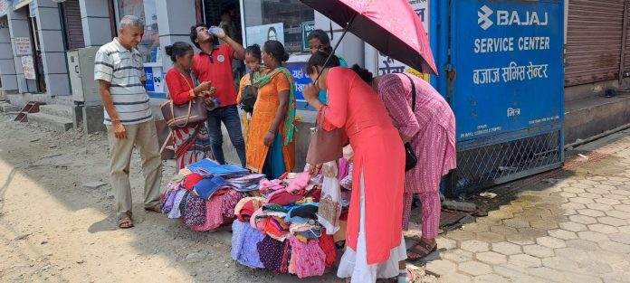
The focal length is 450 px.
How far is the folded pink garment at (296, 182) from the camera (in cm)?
336.3
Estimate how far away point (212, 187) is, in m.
3.563
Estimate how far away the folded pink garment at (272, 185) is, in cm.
356.6
